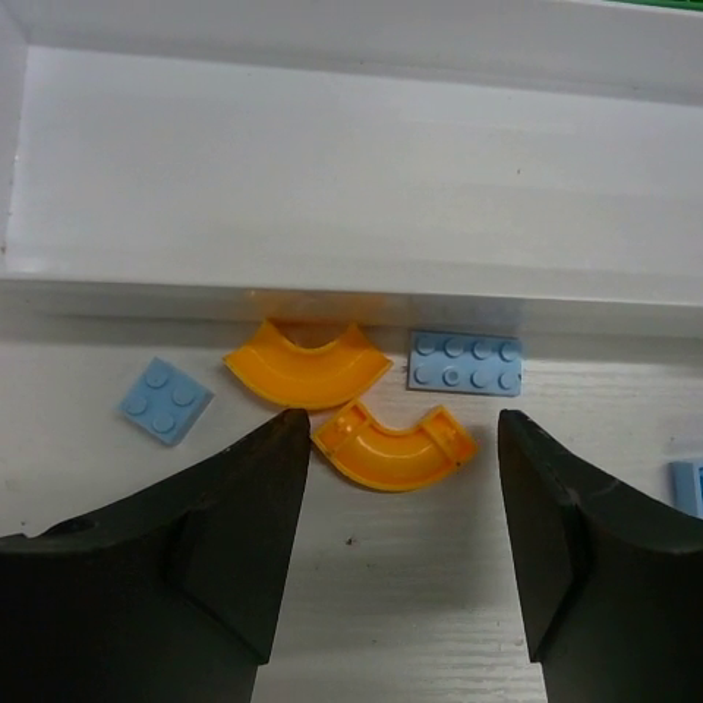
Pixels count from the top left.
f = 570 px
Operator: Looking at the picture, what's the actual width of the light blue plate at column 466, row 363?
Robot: 1.7 cm
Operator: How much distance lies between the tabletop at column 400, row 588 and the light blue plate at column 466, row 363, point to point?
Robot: 6.3 cm
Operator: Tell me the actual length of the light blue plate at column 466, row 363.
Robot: 3.2 cm
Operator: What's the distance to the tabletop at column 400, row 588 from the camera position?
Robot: 15.2 cm
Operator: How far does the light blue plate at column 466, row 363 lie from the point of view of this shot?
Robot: 16.0 cm
